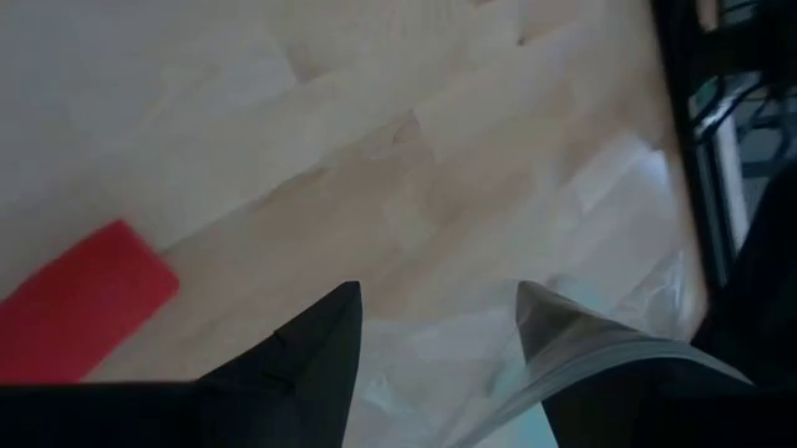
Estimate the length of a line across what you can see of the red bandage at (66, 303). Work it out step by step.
Real span: about 4.6 cm
Edges: (36, 270), (110, 352)
Span in the image = sqrt((110 - 36)^2 + (352 - 270)^2) = 110 px
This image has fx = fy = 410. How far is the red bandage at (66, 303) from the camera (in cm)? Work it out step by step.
Depth = focal length * real span / span in the image = 410 * 4.6 / 110 = 17.1 cm
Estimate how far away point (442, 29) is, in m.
0.290
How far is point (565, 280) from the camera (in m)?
0.391
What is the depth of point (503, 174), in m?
0.334
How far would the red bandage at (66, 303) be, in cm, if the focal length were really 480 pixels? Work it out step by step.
Depth = focal length * real span / span in the image = 480 * 4.6 / 110 = 20.1 cm
